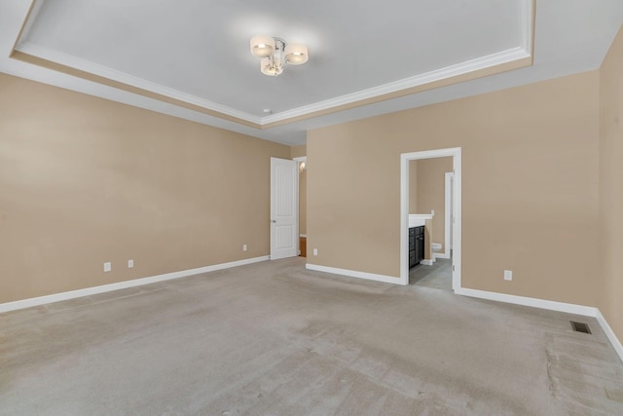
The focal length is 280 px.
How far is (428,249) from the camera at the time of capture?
242 inches

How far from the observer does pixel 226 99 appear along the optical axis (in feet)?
15.2

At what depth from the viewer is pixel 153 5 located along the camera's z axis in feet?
7.94

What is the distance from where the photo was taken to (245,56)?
3.26m

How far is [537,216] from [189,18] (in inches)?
174

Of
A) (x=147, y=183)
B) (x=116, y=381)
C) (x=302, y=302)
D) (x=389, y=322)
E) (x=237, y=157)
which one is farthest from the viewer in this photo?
(x=237, y=157)

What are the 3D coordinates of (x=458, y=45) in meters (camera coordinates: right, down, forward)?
(1.58, -1.74, 3.03)

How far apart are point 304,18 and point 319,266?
4.17 m

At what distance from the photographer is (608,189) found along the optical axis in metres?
2.78

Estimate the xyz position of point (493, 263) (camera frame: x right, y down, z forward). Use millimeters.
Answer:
(2425, 741, 3779)

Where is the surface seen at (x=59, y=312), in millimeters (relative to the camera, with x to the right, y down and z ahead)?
(-2962, 1226, 3330)

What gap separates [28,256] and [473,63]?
5902mm

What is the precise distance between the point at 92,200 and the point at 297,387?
3882mm

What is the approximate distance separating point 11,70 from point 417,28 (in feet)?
14.8

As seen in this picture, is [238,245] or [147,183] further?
[238,245]

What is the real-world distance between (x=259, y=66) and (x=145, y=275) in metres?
3.64

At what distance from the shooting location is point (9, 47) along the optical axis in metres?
2.80

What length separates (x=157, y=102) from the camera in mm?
4270

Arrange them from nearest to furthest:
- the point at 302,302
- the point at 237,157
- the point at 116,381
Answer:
1. the point at 116,381
2. the point at 302,302
3. the point at 237,157

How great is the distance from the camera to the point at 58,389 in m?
1.94

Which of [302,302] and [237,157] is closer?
[302,302]

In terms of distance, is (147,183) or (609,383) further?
(147,183)

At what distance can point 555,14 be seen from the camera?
2.28 meters
